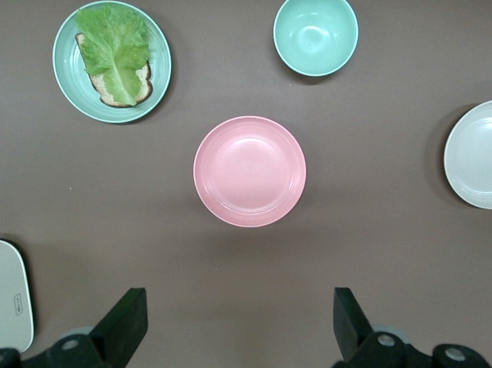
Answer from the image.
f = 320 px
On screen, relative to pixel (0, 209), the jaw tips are lower.
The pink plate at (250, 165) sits 16.6 inches from the gripper's fingertips.
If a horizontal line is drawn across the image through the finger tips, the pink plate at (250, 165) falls above it.
